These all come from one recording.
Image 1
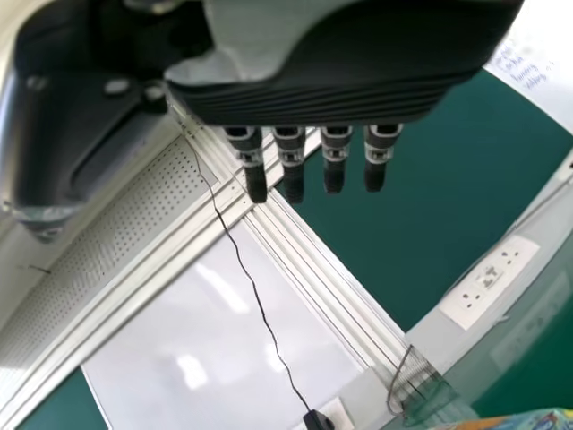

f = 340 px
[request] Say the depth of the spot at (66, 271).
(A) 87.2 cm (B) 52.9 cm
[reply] (A)
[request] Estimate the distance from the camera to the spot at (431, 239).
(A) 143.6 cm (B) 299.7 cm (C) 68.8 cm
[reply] (C)
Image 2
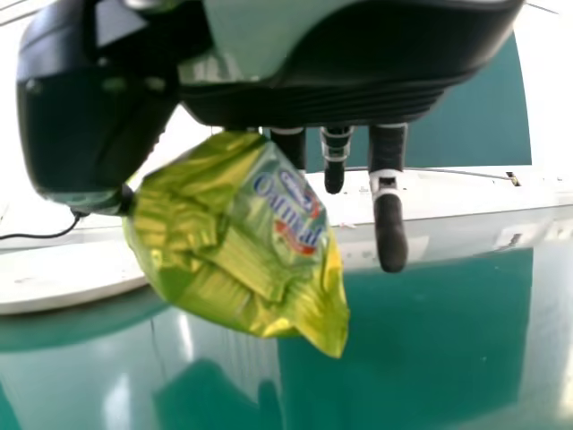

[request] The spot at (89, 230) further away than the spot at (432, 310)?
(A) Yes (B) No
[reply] (A)
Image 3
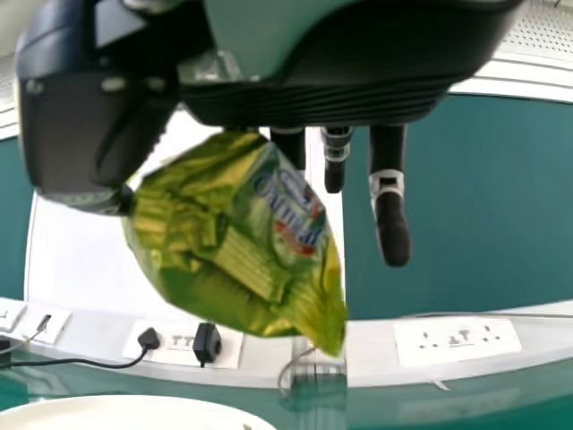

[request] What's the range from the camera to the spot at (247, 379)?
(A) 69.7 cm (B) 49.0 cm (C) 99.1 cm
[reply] (B)
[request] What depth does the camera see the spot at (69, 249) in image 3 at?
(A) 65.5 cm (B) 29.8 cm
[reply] (A)
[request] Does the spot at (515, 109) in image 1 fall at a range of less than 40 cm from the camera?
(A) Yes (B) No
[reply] (B)
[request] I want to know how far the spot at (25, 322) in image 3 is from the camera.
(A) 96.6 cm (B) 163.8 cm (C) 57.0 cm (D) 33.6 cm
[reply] (C)
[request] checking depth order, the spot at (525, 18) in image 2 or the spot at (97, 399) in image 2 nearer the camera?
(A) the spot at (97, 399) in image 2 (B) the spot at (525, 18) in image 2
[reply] (A)
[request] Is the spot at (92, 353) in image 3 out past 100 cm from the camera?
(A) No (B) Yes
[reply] (A)
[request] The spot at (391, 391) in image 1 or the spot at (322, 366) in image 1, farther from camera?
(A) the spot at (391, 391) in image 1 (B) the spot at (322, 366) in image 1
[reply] (B)
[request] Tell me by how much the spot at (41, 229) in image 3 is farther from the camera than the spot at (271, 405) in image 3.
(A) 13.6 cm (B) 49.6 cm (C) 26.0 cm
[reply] (C)
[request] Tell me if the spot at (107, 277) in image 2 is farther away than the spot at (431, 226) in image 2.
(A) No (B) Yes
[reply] (A)
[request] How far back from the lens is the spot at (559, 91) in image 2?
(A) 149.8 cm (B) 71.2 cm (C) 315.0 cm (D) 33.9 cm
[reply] (B)
